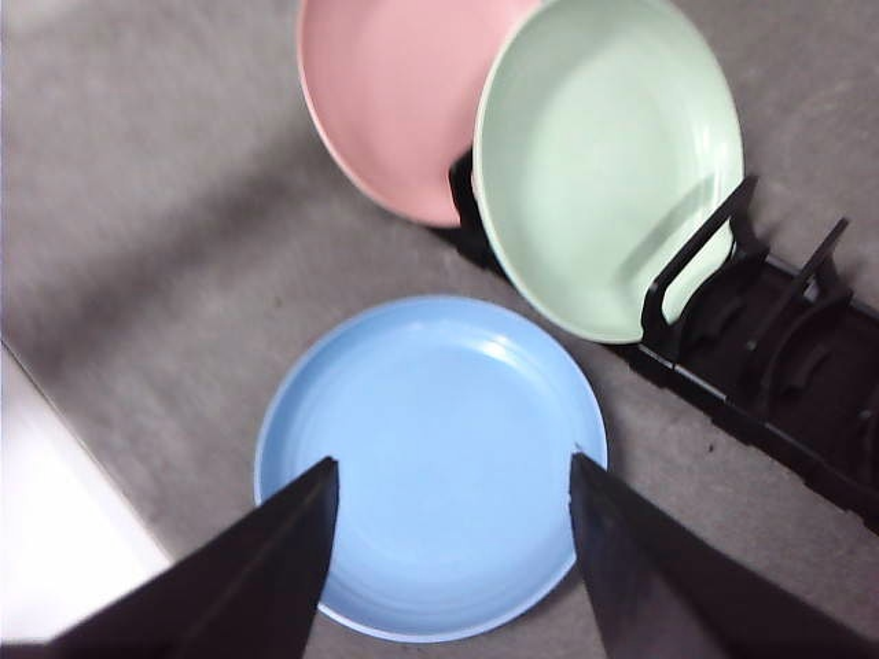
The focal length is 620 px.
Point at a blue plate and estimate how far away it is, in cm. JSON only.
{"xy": [433, 460], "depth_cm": 36.9}
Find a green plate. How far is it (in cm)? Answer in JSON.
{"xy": [604, 165], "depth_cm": 38.2}
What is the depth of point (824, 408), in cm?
35.4
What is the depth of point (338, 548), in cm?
34.7
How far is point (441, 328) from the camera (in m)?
0.409
